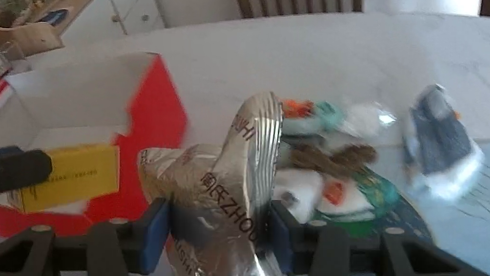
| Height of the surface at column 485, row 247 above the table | 0 mm |
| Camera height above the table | 303 mm |
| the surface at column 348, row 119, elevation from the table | 16 mm |
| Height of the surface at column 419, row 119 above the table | 35 mm |
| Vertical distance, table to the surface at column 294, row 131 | 34 mm |
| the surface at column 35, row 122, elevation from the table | 17 mm |
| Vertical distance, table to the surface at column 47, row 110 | 39 mm |
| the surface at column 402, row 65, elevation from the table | 0 mm |
